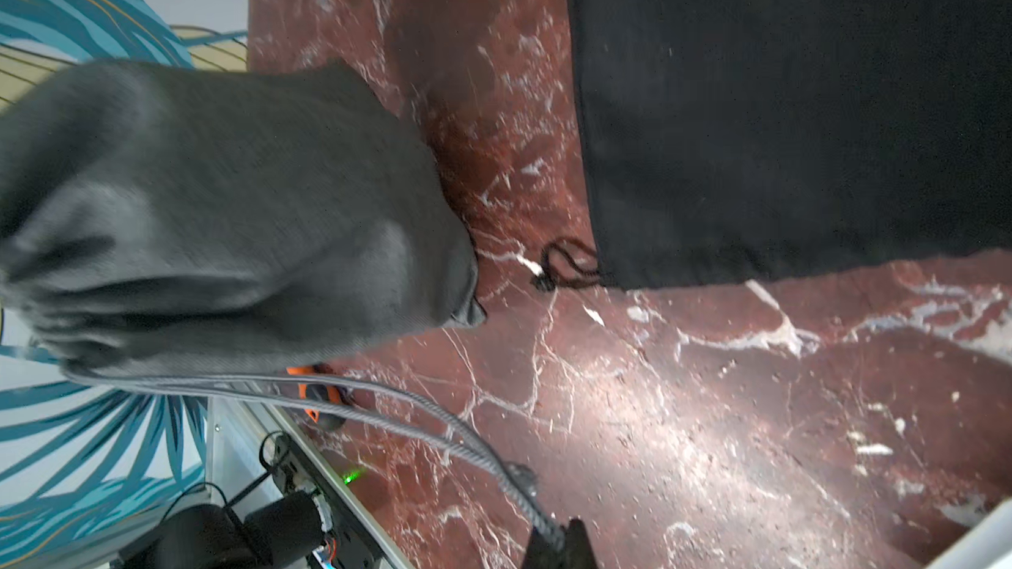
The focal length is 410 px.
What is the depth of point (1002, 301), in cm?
15.1
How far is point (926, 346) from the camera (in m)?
0.165
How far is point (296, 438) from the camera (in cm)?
48.5
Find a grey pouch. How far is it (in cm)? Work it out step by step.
Location: (217, 223)
Edge pixels: (231, 73), (231, 371)
Apparent span = 371 − 73 = 298 px
True span ≈ 11.6 cm
Depth = focal length × true span / apparent span = 410 × 11.6 / 298 = 16.0 cm
